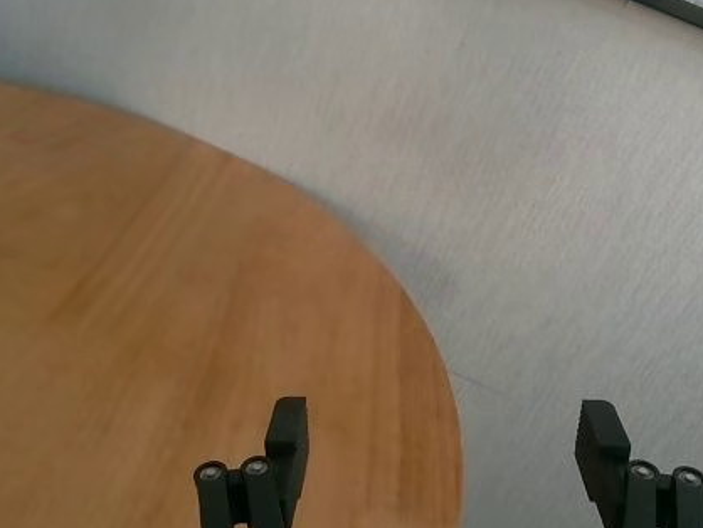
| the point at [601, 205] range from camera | 51.6 cm |
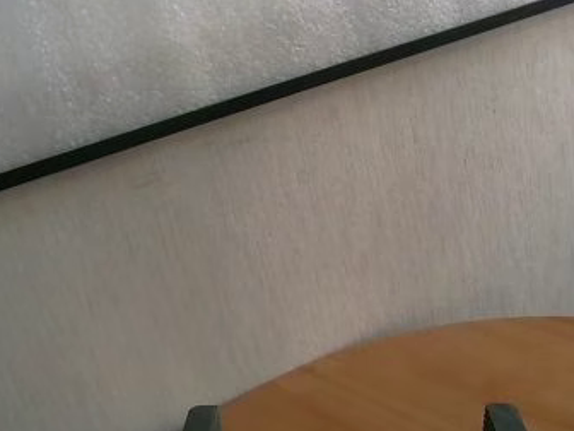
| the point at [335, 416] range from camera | 52.5 cm |
